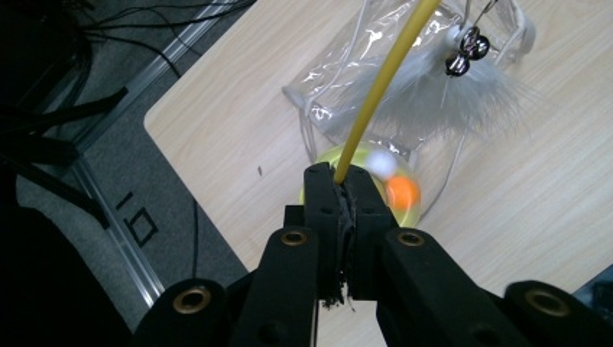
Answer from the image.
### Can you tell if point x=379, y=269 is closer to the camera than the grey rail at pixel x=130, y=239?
yes

